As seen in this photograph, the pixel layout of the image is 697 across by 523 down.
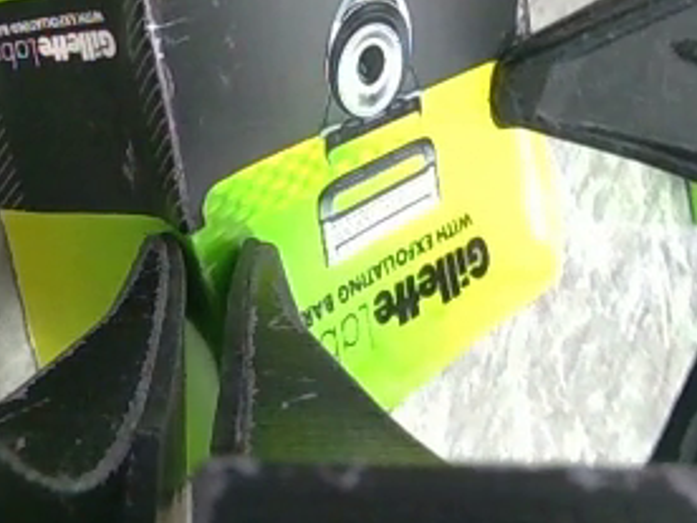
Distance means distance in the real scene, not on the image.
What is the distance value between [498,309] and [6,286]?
0.10 metres

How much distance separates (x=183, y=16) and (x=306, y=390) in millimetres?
64

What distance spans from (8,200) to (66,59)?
1.37 inches

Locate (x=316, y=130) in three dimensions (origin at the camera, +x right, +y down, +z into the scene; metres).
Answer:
(-0.005, -0.021, 0.157)

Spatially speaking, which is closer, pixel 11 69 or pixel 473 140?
pixel 11 69

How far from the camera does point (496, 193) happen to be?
20.0 cm

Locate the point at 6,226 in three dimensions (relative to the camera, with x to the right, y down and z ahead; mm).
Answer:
(-59, -6, 167)

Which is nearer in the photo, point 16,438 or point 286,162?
point 16,438

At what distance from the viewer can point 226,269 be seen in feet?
0.42

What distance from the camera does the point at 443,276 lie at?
18.9 cm

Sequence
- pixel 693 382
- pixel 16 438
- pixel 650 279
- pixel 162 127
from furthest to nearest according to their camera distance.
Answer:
pixel 693 382 → pixel 650 279 → pixel 162 127 → pixel 16 438

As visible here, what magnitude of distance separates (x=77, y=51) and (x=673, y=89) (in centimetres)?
11.4

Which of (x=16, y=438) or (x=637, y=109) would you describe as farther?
(x=637, y=109)

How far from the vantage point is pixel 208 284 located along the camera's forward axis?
0.12 meters

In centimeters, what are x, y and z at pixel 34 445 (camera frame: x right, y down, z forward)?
(-2.4, 1.4, 7.4)

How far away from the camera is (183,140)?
13.5 centimetres

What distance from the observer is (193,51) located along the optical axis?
0.439 feet

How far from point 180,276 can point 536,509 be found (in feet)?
0.32

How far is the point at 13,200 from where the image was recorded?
16.2 centimetres

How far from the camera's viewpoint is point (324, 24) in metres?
0.15

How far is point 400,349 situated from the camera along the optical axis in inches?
7.18

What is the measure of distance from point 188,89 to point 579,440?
0.797 feet

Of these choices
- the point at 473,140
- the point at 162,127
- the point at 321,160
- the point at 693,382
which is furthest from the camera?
the point at 693,382
